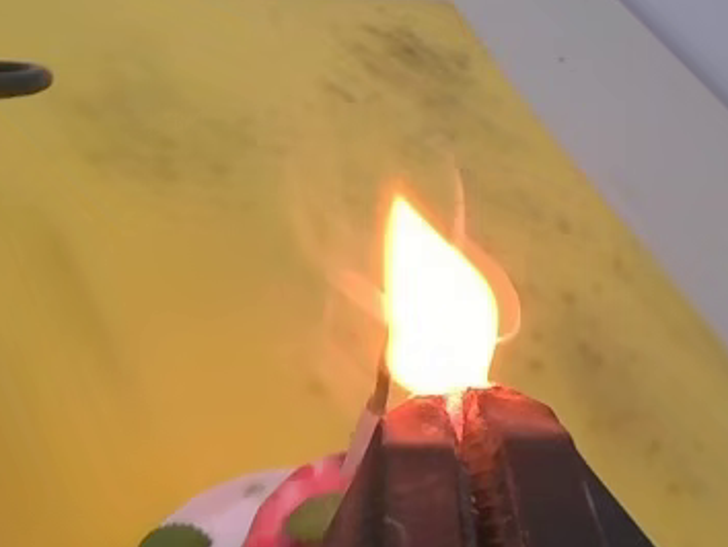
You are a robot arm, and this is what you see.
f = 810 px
> Can you see whether the point at (270, 186) or the point at (397, 138) is farther from the camera?
[A] the point at (397, 138) [B] the point at (270, 186)
A
> Can you see whether the point at (449, 393) or the point at (541, 66) is farther from the camera?
[A] the point at (449, 393) [B] the point at (541, 66)
B
> Can you see whether the point at (702, 496) or the point at (428, 494) is farther from the camera?
[A] the point at (702, 496) [B] the point at (428, 494)
A
> distance from camera to the point at (587, 356)?
[A] 11 cm [B] 6 cm [C] 20 cm [D] 36 cm
D
